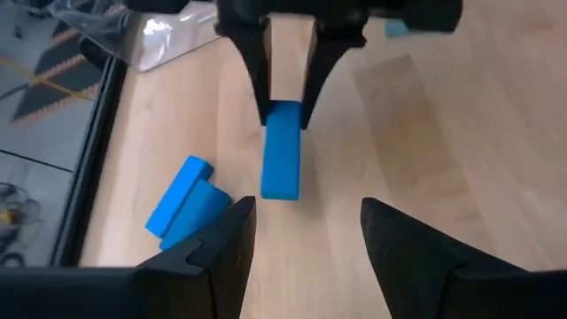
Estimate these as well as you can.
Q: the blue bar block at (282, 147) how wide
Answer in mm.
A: 23 millimeters
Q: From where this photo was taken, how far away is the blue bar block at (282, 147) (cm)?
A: 19.1 centimeters
